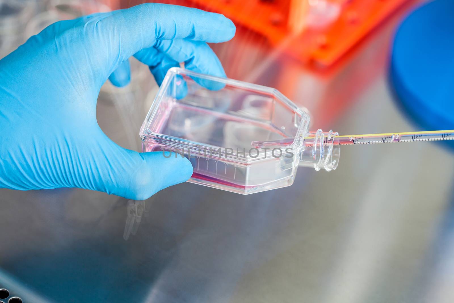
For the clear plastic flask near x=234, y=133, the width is 4.6 centimetres.
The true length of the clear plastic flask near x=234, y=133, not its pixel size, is 8.4 centimetres.
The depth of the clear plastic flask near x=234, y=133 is 27.2 centimetres.
